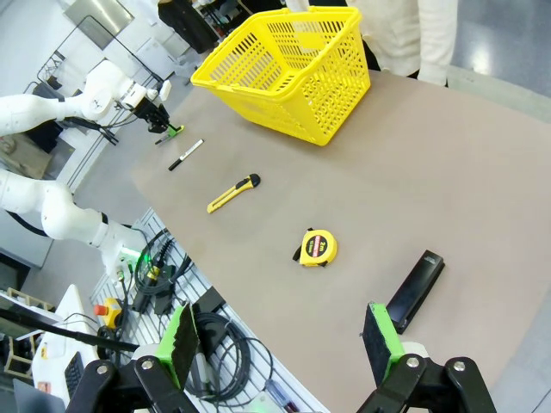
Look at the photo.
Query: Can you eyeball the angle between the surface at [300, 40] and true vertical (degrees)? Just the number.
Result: 8
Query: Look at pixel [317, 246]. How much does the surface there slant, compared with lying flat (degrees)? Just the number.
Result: 1
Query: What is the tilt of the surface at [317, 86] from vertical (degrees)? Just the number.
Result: 4
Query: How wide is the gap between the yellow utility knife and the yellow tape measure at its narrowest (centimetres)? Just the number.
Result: 19.4
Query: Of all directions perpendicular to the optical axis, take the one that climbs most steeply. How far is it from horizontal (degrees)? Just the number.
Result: 42
